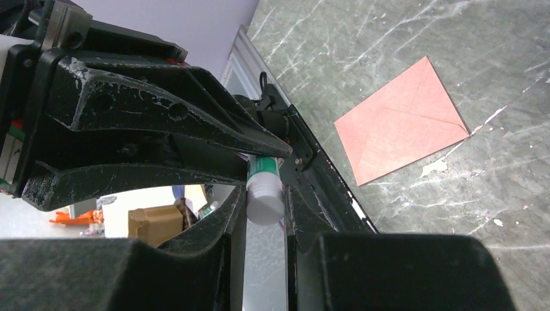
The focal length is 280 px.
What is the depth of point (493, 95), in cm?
28.6
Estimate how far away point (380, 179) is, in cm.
40.1
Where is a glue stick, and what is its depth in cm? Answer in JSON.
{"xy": [264, 184], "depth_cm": 14.5}
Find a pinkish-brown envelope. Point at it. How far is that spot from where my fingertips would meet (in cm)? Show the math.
Where the fingertips would meet: at (269, 189), depth ≈ 14.9 cm
Pinkish-brown envelope: at (403, 124), depth ≈ 36.5 cm
Ahead = object depth − fingertip depth = 36.5 − 14.9 = 21.6 cm
Right of the fingertips ≈ 16.7 cm
Down from the fingertips ≈ -5.7 cm
Distance = √(ahead² + right² + down²) = √(21.6² + 16.7² + (-5.7)²) = 27.9 cm
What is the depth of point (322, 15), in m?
0.470
